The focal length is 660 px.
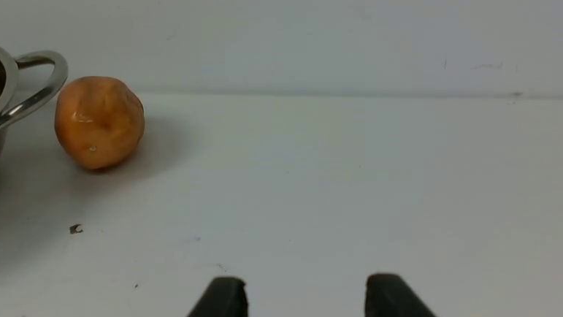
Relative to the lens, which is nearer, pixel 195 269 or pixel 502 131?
pixel 195 269

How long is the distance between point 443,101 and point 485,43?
0.059 metres

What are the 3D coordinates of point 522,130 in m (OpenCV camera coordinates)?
(0.190, -0.022, 0.522)

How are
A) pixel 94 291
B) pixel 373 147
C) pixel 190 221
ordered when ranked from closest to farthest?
pixel 94 291 < pixel 190 221 < pixel 373 147

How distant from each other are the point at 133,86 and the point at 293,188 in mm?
220

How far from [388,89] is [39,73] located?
299 mm

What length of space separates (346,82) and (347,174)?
0.438ft

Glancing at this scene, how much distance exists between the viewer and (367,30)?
549 mm

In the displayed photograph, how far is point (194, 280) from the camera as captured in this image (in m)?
0.377

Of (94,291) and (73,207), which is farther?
(73,207)

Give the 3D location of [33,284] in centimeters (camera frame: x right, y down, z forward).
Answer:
(-14.0, 7.1, 37.7)

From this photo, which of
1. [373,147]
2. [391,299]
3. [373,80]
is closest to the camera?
[391,299]

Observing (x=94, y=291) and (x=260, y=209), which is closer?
(x=94, y=291)

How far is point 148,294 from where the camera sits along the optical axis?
0.368m

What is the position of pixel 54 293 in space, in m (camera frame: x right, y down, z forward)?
(-0.126, 0.075, 0.369)

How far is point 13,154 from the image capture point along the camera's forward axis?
0.503 metres

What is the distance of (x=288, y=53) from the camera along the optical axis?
0.568m

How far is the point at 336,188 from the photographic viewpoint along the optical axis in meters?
0.457

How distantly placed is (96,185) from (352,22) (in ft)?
0.800

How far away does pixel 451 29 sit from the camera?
54.2 cm

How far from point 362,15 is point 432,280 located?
0.828 feet

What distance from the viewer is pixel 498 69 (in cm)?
55.8

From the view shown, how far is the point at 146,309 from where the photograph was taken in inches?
14.08
